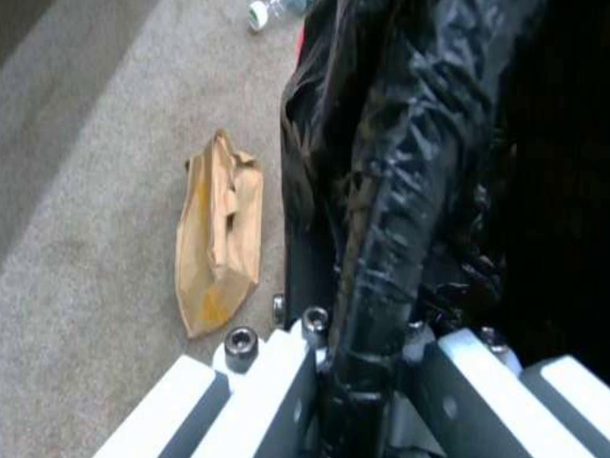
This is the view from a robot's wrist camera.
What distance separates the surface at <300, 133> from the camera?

4.9 inches from the camera.

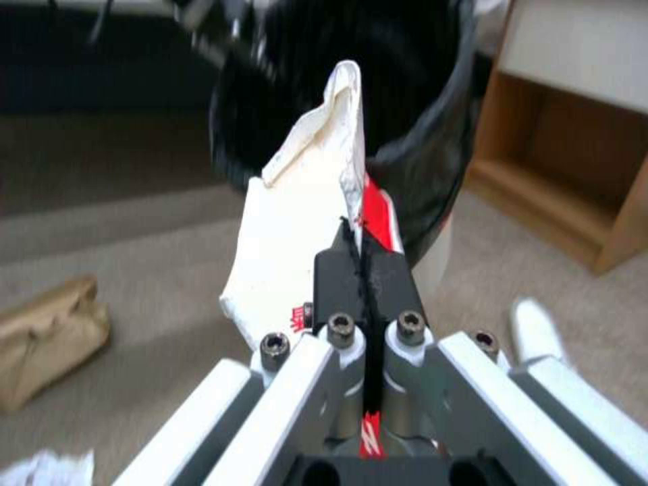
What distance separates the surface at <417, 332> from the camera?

3.5 inches from the camera.

